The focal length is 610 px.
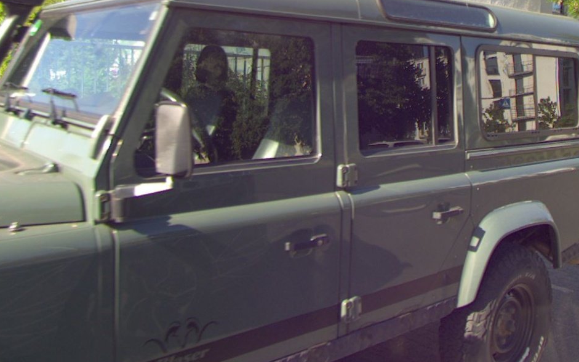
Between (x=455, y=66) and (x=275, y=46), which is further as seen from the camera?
(x=455, y=66)

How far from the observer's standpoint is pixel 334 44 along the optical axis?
231cm

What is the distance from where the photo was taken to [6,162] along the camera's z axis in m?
2.05

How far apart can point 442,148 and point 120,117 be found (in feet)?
4.78

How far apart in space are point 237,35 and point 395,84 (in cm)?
135

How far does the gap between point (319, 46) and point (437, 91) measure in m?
0.87

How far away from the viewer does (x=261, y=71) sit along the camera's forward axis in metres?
2.11

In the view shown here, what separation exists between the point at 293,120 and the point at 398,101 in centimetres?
111

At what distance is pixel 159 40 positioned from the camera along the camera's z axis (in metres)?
1.84

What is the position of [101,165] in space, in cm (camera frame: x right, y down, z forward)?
(-99, -9, 331)

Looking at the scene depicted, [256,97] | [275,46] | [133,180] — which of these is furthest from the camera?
[133,180]

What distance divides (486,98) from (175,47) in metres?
1.72

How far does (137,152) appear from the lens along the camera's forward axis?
132 inches

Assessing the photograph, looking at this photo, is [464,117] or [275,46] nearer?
[275,46]

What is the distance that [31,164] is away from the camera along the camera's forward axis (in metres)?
2.02

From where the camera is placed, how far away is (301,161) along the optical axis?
345 centimetres

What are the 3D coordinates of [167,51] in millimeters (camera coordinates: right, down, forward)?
(-358, -368, 1783)

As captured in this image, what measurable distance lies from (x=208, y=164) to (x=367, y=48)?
3.24 ft

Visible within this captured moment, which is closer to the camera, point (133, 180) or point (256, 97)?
point (256, 97)

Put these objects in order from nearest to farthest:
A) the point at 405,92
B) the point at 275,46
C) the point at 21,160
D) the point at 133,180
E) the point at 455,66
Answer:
1. the point at 21,160
2. the point at 275,46
3. the point at 455,66
4. the point at 405,92
5. the point at 133,180

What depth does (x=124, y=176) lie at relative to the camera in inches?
130

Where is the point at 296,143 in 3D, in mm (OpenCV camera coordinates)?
(47, -212, 3536)

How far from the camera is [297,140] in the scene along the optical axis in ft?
12.2
